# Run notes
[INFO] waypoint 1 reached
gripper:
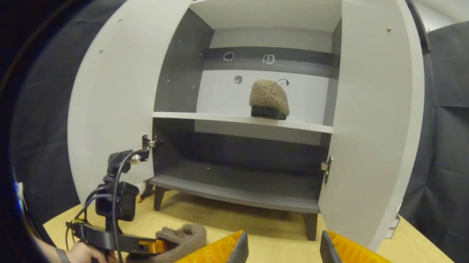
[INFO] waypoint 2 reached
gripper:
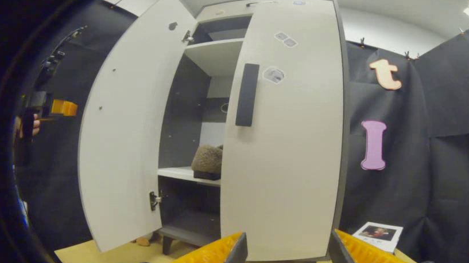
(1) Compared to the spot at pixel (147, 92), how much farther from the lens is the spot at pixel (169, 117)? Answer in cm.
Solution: Around 11.5 centimetres
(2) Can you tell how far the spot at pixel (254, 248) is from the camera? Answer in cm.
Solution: Around 33.3 centimetres
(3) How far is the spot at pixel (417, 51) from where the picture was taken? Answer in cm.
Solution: Around 71.6 centimetres
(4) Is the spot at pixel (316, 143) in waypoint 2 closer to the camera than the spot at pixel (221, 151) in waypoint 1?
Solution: Yes
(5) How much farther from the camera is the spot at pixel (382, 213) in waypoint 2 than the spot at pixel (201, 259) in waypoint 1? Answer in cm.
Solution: 55.7 centimetres
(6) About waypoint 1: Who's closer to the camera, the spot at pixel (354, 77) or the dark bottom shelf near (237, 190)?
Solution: The spot at pixel (354, 77)
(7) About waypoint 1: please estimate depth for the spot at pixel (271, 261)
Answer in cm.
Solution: Around 28.8 centimetres
